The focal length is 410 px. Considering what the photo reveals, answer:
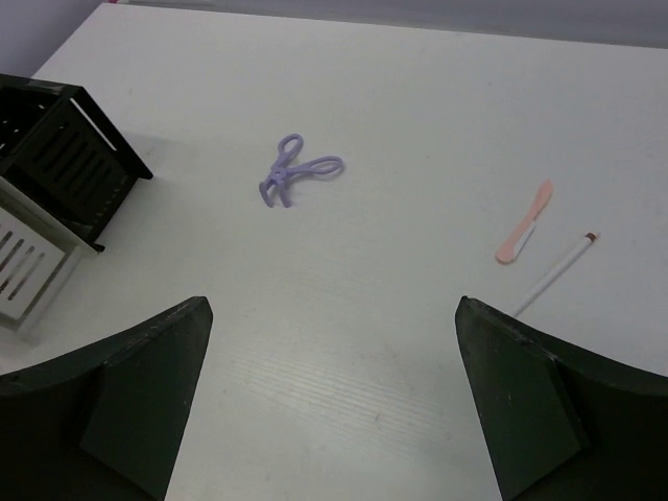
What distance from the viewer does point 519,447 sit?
97 mm

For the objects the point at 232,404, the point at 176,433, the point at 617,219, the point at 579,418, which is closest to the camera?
the point at 579,418

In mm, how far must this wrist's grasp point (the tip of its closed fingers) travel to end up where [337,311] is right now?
215

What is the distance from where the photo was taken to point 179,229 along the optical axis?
43.3cm

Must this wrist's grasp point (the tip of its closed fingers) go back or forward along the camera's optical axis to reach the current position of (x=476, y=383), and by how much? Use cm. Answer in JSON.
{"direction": "back", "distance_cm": 2.2}

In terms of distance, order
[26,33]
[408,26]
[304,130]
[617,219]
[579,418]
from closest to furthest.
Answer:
1. [579,418]
2. [617,219]
3. [304,130]
4. [408,26]
5. [26,33]

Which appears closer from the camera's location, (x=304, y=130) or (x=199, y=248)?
(x=199, y=248)

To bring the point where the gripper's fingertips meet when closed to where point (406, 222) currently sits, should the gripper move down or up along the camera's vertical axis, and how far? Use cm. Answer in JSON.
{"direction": "up", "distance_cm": 4.6}

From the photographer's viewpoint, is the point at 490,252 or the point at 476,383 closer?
the point at 476,383

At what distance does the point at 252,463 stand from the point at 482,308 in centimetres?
25.9

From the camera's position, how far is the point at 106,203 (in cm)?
44.1

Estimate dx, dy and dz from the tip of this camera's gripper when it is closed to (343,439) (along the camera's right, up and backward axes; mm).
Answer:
(10, -124, -161)

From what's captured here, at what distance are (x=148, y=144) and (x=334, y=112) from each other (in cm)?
23.2

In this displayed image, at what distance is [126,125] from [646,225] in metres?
0.58

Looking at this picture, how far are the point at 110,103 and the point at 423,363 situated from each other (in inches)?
20.76

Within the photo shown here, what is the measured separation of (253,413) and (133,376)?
25.8 centimetres

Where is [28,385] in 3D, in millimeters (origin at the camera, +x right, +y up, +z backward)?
(-51, -23, -69)

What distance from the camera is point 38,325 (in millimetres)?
401

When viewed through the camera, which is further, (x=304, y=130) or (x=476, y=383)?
(x=304, y=130)

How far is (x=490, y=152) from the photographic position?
1.381ft

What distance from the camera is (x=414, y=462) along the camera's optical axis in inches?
11.64

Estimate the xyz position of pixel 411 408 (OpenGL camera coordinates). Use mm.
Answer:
(62, -122, -314)

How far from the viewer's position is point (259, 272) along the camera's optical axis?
0.39m

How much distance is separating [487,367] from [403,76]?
0.45 meters

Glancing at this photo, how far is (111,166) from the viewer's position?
43.0cm

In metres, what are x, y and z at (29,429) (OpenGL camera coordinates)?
(-0.047, -0.028, -0.063)

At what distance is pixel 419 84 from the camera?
48.5cm
